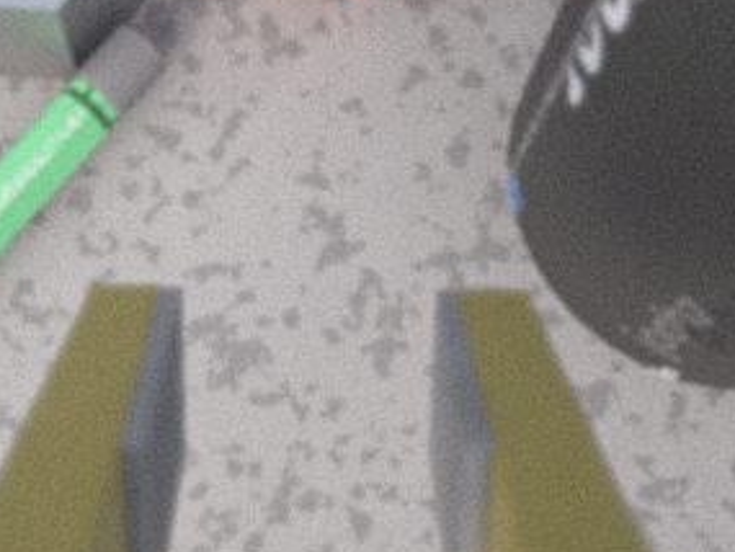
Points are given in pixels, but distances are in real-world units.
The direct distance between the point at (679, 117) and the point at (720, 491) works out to 6.5 cm.
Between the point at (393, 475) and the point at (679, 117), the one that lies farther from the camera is the point at (393, 475).
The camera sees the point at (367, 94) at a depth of 16.5 cm.
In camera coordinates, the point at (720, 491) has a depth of 15.5 cm.
